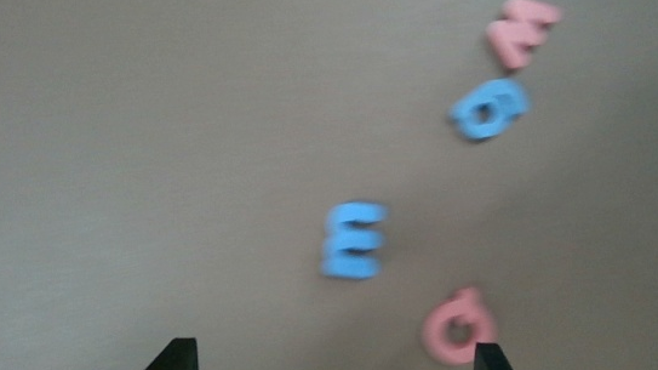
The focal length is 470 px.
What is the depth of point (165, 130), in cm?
23.4
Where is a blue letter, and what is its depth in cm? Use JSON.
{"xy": [355, 240], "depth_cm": 23.3}
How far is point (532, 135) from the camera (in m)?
0.243
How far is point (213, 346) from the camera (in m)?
0.238
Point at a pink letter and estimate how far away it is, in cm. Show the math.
Pixel: (457, 324)
Endpoints: (429, 353), (487, 308)
Apparent size = √((487 - 429)² + (353 - 308)²) = 73 px
Real size ≈ 3.8 cm
Depth = focal length × real size / apparent size = 470 × 3.8 / 73 = 24.5 cm
